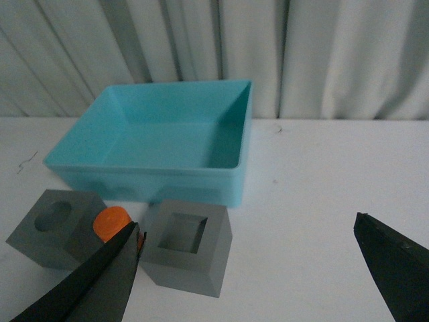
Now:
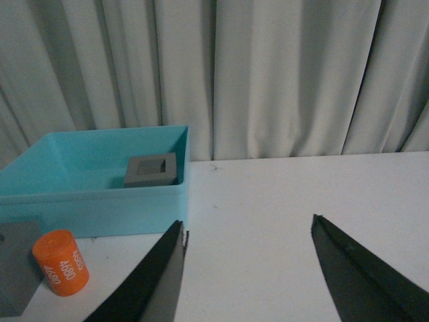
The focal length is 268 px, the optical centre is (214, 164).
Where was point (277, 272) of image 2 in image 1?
[335, 273]
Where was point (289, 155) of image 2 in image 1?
[374, 116]
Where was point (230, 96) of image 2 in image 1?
[306, 45]
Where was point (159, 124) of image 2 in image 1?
[218, 75]
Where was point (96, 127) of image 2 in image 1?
[153, 80]
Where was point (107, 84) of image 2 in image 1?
[161, 32]
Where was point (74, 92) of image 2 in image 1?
[129, 41]
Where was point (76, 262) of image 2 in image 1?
hidden
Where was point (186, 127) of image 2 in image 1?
[249, 82]
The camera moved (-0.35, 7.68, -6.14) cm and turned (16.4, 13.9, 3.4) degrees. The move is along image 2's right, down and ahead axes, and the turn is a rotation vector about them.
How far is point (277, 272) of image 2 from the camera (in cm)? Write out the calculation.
In image 1: (335, 273)
Lens distortion: small
Without the rotation = (335, 273) rotated by (-16.4, -13.9, -3.4) degrees = (285, 356)
Disparity in y = 356 - 272 = 84 px
Pixels from centre = 356 - 164 = 192 px
Depth = (focal length * move down - pixels from centre * move ahead) / disparity = (268 * 7.68 - 192 * (-6.14)) / 84 = (2058.24 - (-1178.88)) / 84 = 3237.12 / 84 = 38.5 cm
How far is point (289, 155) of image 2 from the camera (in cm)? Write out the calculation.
In image 1: (374, 116)
Lens distortion: small
Without the rotation = (374, 116) rotated by (-16.4, -13.9, -3.4) degrees = (293, 188)
Disparity in y = 188 - 155 = 33 px
Pixels from centre = 188 - 164 = 24 px
Depth = (focal length * move down - pixels from centre * move ahead) / disparity = (268 * 7.68 - 24 * (-6.14)) / 33 = (2058.24 - (-147.36)) / 33 = 2205.6 / 33 = 66.8 cm
